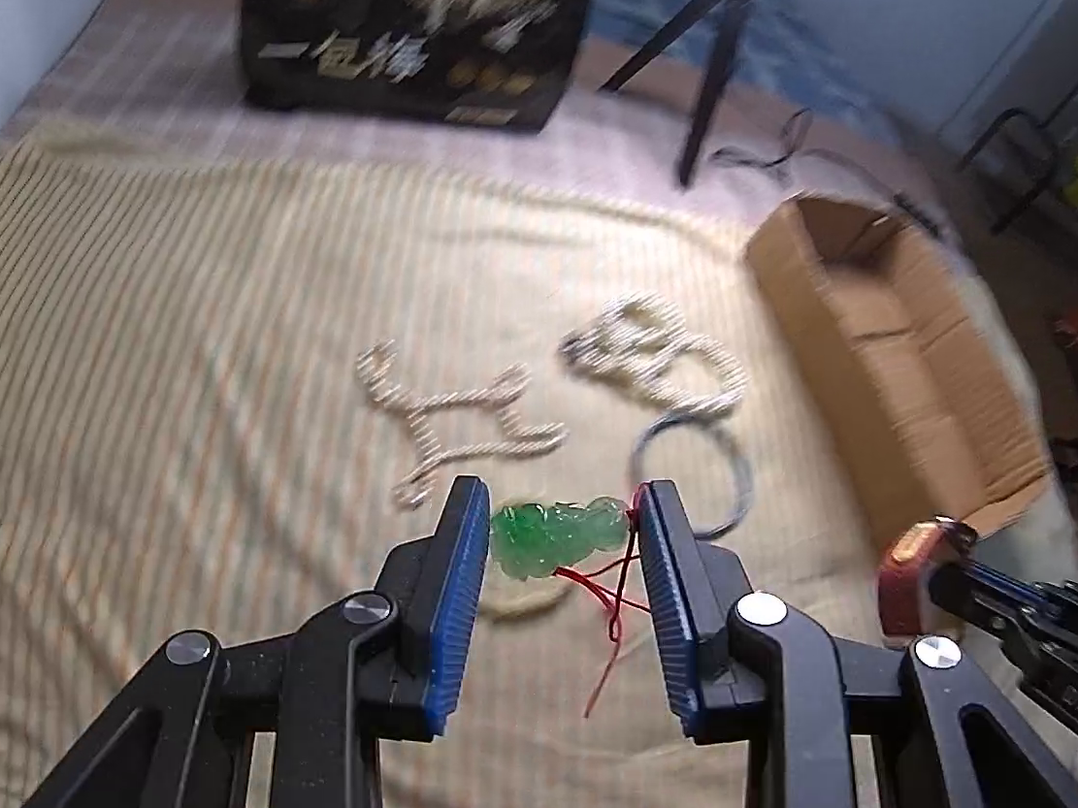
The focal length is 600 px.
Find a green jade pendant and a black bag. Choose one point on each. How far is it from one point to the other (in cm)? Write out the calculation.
Green jade pendant: pixel (537, 539), depth ≈ 12.3 cm
Black bag: pixel (364, 15), depth ≈ 33.2 cm
Gap in the image plane ≈ 28.3 cm
Depth gap = 33.2 - 12.3 = 20.9 cm
Total distance = √(gap in the image plane² + depth gap²) = √(28.3² + 20.9²) = 35.2 cm
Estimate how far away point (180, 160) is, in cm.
30.9
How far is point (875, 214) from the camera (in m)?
0.44
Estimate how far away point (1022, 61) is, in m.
1.56
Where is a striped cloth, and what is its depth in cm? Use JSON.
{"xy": [116, 435], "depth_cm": 22.0}
